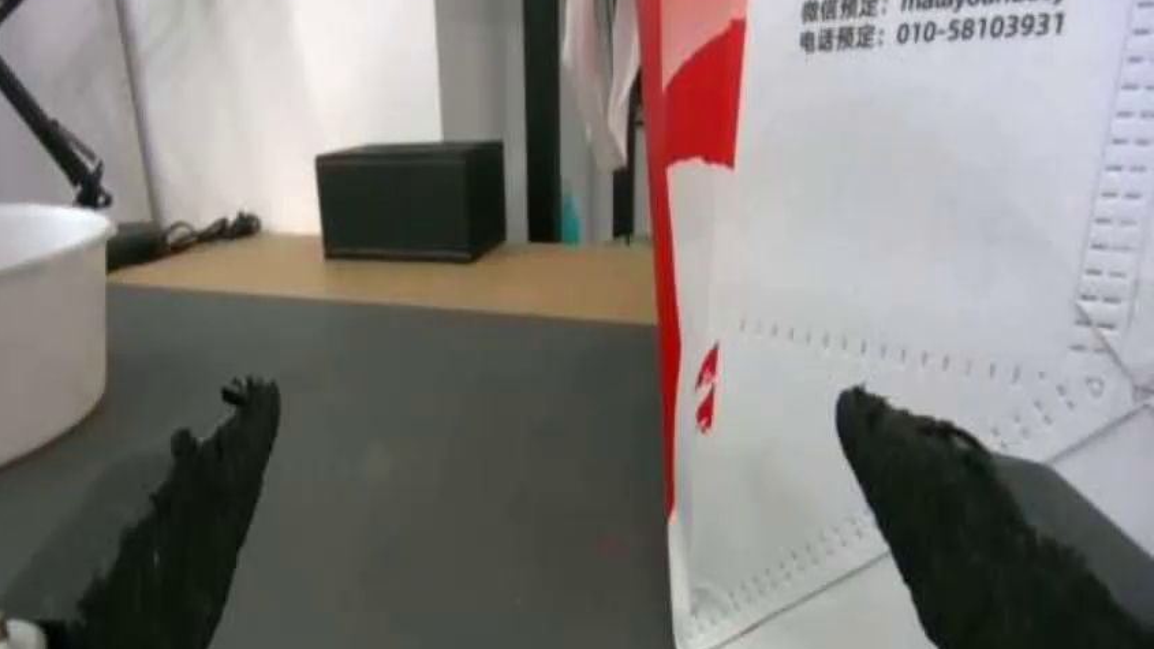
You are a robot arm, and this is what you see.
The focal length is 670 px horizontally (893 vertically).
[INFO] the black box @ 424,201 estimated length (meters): 0.226
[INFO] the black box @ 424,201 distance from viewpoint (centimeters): 76.8
